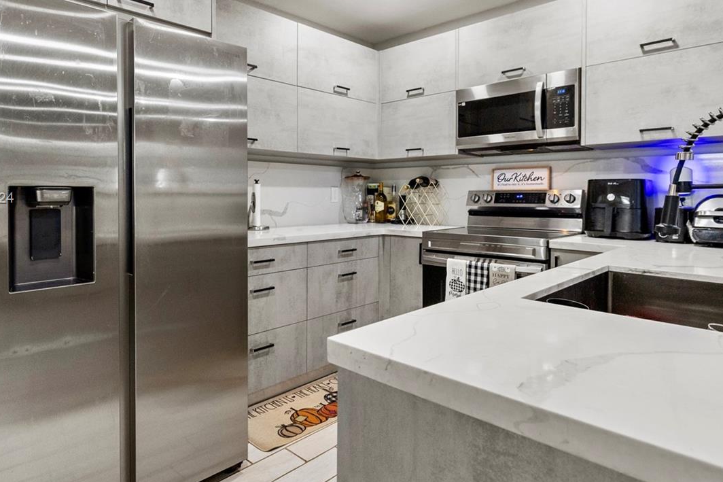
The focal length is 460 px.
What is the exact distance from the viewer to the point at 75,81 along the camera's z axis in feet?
4.65

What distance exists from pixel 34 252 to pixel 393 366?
134 centimetres

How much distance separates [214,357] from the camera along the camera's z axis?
1869 mm

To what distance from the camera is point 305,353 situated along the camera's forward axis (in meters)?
2.81

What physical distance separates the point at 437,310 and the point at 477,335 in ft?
0.56

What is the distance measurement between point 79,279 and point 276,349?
4.20ft

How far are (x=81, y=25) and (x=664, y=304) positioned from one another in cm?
214

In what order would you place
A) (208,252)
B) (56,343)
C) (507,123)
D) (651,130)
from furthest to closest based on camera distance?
(507,123)
(651,130)
(208,252)
(56,343)

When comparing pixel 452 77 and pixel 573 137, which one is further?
pixel 452 77

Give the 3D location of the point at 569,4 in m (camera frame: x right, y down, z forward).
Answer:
(1.18, -1.36, 2.59)

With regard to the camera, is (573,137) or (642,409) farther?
(573,137)

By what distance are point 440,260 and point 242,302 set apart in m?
1.42

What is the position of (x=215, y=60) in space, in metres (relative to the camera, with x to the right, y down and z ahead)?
(-0.58, -0.72, 1.75)

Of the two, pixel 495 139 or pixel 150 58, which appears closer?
pixel 150 58

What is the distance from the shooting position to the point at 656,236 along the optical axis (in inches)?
102

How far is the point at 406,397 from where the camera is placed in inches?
28.8

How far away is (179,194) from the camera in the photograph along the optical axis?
5.56ft

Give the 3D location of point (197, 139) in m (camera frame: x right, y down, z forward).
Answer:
(-0.63, -0.40, 1.73)

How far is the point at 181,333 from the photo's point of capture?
5.76ft

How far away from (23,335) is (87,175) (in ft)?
1.72

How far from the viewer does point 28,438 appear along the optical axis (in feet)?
4.69

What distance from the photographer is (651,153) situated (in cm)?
271

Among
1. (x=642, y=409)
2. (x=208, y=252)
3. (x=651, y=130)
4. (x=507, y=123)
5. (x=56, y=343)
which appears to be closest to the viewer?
(x=642, y=409)
